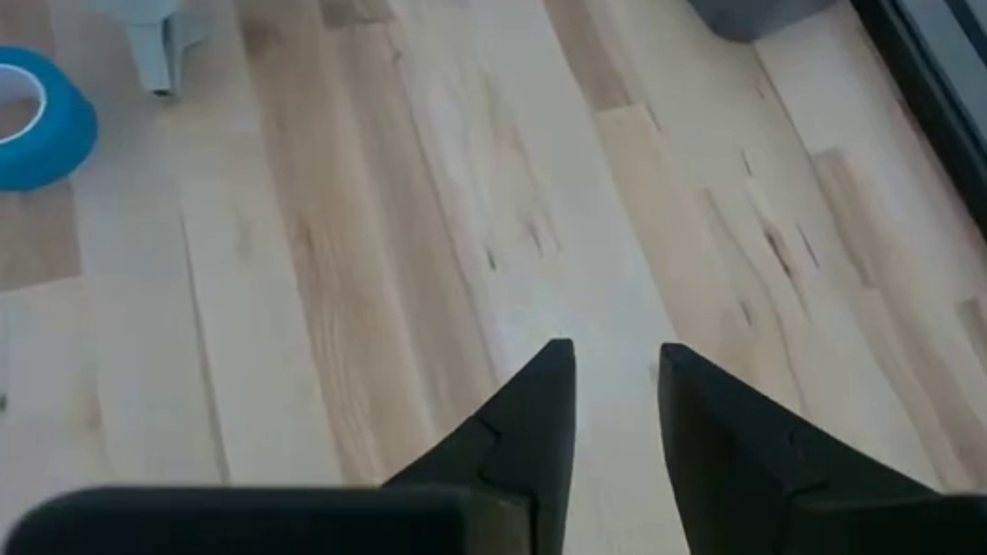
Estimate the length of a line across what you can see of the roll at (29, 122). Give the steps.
Physical span ≈ 6.4 cm
Edges: (29, 51), (29, 188)
Span in the image = 188 - 51 = 137 px
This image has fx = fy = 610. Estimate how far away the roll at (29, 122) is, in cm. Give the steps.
Distance = focal length * physical span / span in the image = 610 * 6.4 / 137 = 28.5 cm
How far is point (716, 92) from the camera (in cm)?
38.6
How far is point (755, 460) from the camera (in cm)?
6.6
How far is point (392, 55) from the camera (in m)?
0.349
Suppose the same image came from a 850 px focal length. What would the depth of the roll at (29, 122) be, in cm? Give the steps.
Distance = focal length * physical span / span in the image = 850 * 6.4 / 137 = 39.7 cm
